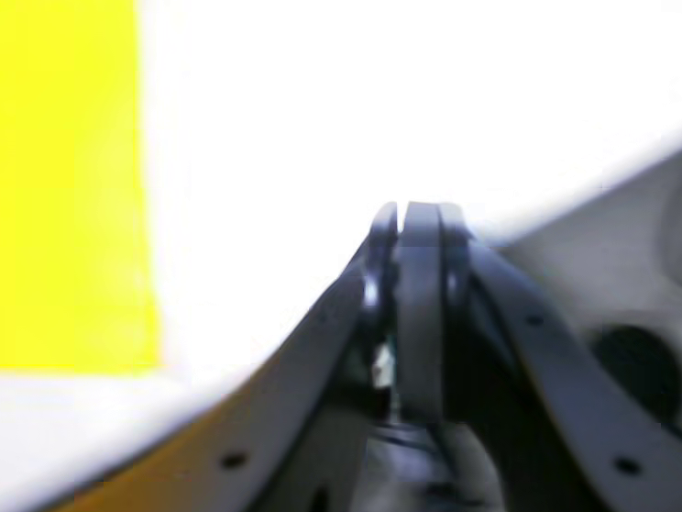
From the surface at 25,94 to the surface at 548,107 it is 17 centimeters.
The surface at 200,104 lies at roughly 18 centimeters from the camera.
The Euclidean distance from the surface at 47,287 to the surface at 200,104 measures 8 centimeters.
From the viewpoint of this photo, the surface at 25,94 is 19 centimeters away.
The surface at 172,52 sits 18 centimeters from the camera.
The photo places the surface at 548,107 at a depth of 16 centimeters.
